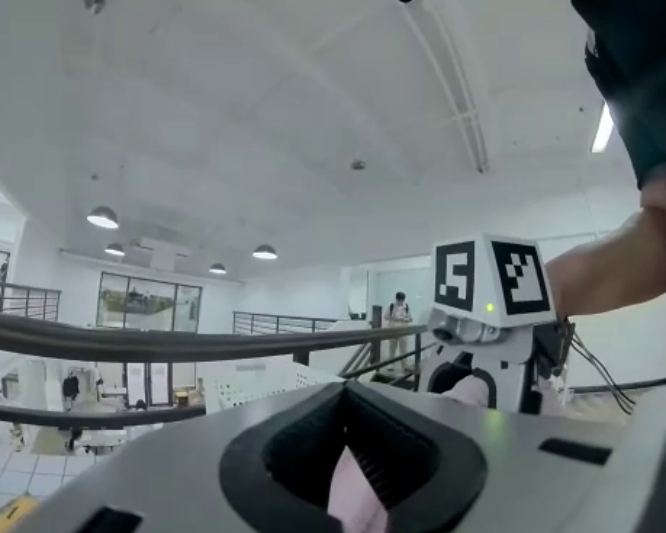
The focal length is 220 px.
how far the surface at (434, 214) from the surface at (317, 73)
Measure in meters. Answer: Approx. 2.75 m.
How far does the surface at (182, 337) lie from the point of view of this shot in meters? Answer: Approx. 0.52 m.
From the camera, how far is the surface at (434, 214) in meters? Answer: Approx. 3.50 m.
